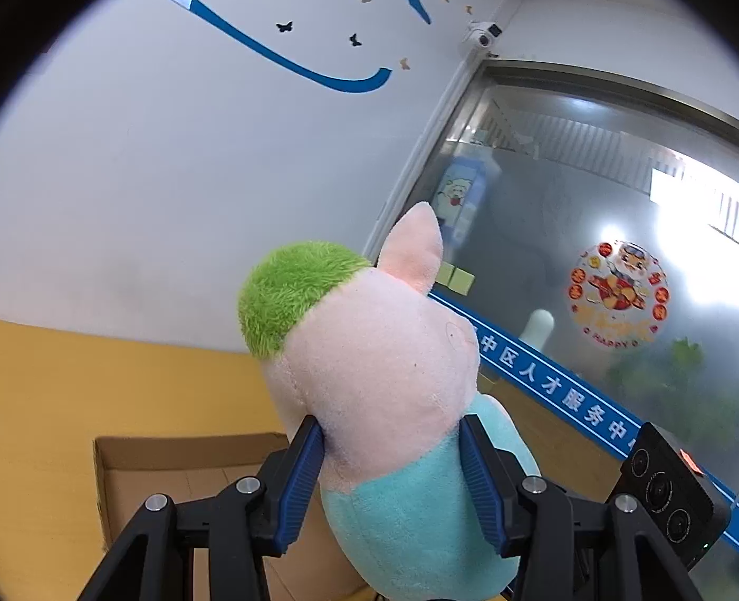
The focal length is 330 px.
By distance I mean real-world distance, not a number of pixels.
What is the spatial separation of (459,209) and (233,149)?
76.4cm

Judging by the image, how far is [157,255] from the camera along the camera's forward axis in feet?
2.363

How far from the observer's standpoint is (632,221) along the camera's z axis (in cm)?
68.8

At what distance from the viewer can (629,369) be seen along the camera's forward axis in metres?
0.643

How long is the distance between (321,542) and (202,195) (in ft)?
2.738

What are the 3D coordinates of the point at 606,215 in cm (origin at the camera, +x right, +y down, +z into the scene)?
(68.4, -27.3, 74.6)

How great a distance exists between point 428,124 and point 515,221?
0.497 meters

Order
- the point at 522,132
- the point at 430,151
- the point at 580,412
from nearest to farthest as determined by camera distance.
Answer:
the point at 580,412 < the point at 522,132 < the point at 430,151

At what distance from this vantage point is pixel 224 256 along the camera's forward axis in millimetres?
852

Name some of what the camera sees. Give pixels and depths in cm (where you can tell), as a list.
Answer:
- box (176, 477): 44.5 cm
- plush pig (388, 387)

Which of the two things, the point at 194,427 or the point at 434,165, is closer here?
the point at 194,427

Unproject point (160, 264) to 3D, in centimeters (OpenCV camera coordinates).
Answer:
(-55.5, -10.9, 73.4)

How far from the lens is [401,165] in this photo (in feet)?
3.624

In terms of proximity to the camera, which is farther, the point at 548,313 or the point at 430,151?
the point at 430,151

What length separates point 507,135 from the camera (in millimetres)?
998

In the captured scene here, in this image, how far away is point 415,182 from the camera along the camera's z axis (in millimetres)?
1157

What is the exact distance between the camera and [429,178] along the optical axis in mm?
1162

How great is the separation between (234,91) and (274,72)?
120 millimetres
